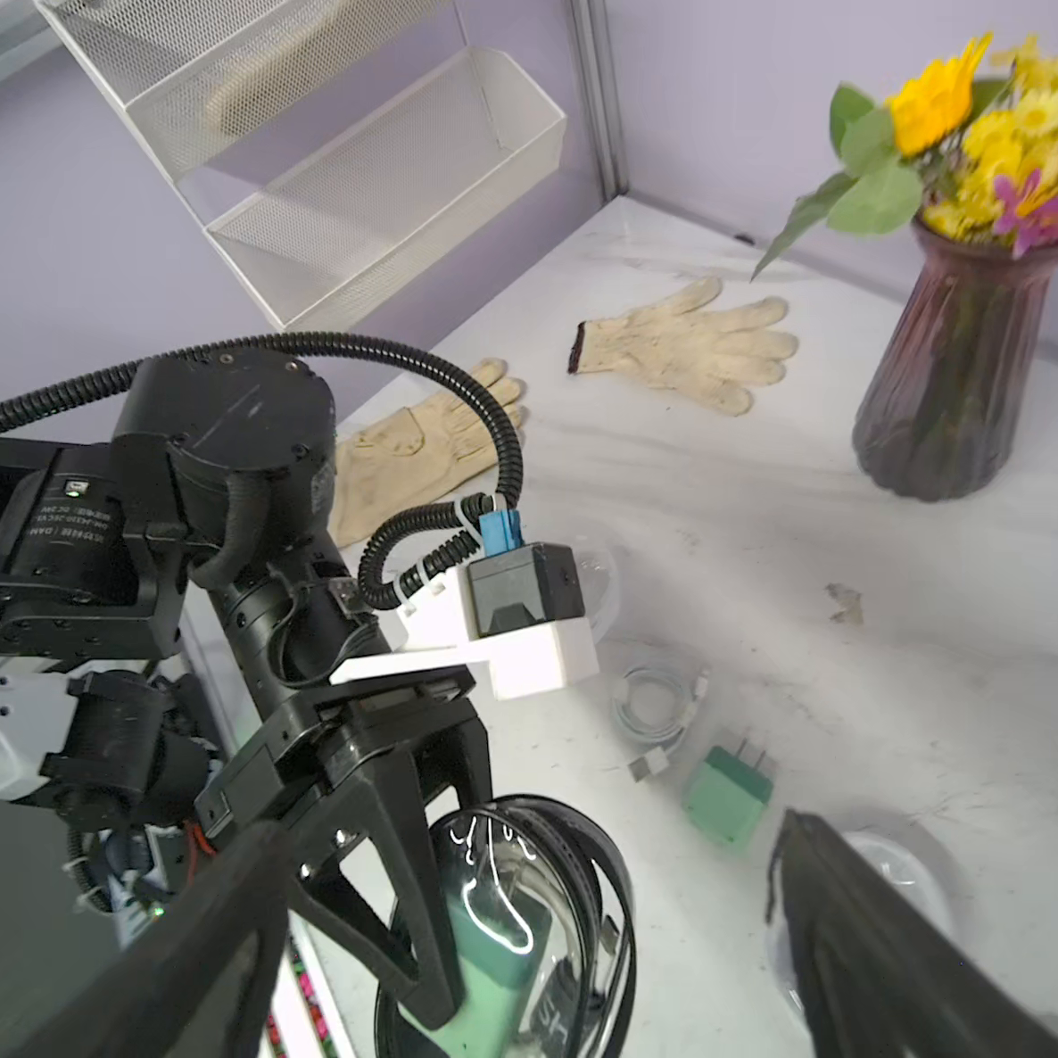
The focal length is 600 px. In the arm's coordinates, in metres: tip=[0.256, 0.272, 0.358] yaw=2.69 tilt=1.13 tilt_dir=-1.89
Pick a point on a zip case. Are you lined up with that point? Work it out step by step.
Zip case: pixel (606, 921)
Spot straight below the gripper: (640, 933)
Error right in the image: about -0.011 m
Error up in the image: about 0.002 m
Image right, in the arm's axes = (cos(yaw), sin(yaw)) = (cos(2.69), sin(2.69)) = (-0.900, 0.436)
Image up, in the arm's axes = (-sin(yaw), cos(yaw)) = (-0.436, -0.900)
Move = error right * image right + error up * image up = -0.011 * (-0.900, 0.436) + 0.002 * (-0.436, -0.900) = (0.009, -0.007) m
New position = tip + move = (0.256, 0.272) + (0.009, -0.007) = (0.265, 0.265) m
Distance to move = sqrt(0.009^2 + (-0.007)^2) = 0.011 m
Lined up (within 0.02 m)? 0.011 < 0.02, so yes
